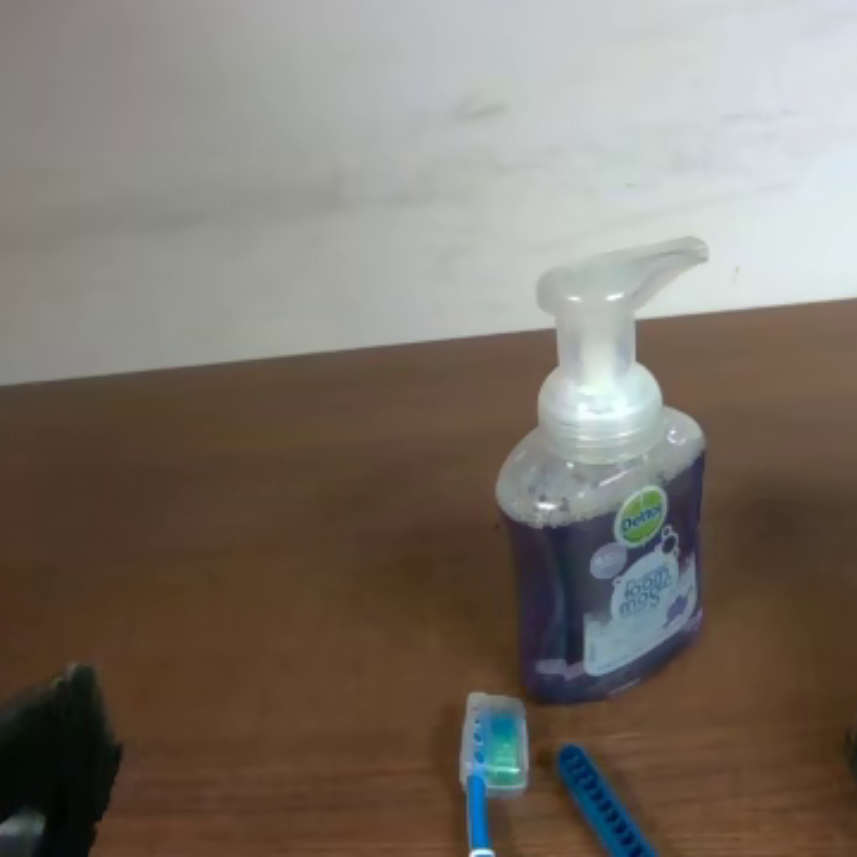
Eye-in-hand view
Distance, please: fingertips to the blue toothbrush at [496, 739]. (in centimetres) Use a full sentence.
The Euclidean distance from the gripper fingertips to the blue toothbrush at [496, 739] is 19.9 centimetres.
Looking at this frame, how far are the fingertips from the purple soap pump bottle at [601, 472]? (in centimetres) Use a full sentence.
From the end effector fingertips to the purple soap pump bottle at [601, 472] it is 16.5 centimetres.
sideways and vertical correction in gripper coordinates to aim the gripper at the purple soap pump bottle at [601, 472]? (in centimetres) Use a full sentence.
Move the gripper 3.7 centimetres to the right and 5.2 centimetres down.
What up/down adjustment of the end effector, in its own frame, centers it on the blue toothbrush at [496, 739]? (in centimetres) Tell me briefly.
Move 15.0 centimetres down.
